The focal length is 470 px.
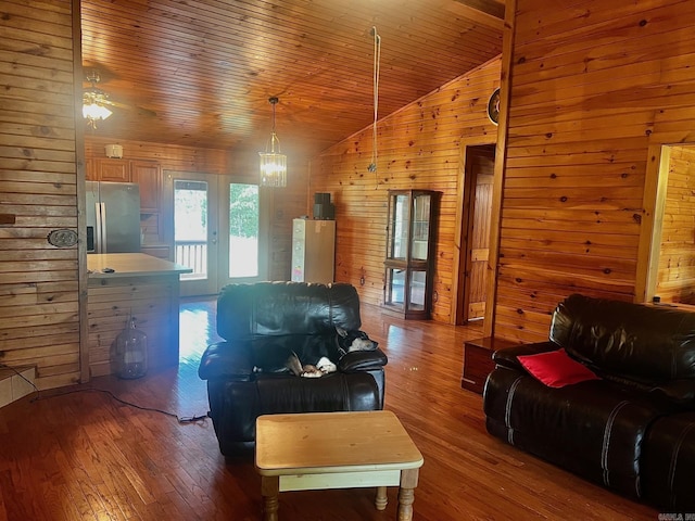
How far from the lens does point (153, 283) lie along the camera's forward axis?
4.07m

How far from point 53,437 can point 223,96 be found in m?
4.06

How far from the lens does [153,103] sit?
559cm

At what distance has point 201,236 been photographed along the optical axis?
24.3 ft

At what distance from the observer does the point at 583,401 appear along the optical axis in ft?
8.21

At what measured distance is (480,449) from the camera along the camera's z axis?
2.83 metres

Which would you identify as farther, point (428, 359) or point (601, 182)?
point (428, 359)

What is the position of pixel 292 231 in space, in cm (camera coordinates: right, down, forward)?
(-95, -50, 818)

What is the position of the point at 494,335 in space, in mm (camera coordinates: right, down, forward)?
(1248, 640, 4016)

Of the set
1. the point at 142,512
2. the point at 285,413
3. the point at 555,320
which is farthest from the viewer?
the point at 555,320

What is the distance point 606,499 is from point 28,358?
374 centimetres

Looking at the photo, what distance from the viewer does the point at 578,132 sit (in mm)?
3432

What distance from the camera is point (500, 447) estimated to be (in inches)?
113

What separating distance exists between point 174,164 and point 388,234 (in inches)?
133

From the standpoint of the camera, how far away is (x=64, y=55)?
10.8ft

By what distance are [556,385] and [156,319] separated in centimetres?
318

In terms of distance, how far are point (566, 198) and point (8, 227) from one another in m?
3.96

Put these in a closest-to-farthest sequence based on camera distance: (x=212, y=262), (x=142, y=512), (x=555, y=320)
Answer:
1. (x=142, y=512)
2. (x=555, y=320)
3. (x=212, y=262)

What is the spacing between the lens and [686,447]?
7.03 feet

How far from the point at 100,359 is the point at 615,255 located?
398 cm

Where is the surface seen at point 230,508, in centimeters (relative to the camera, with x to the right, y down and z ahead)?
(-54, 114, 218)

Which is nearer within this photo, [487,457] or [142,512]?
[142,512]

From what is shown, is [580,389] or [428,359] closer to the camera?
[580,389]
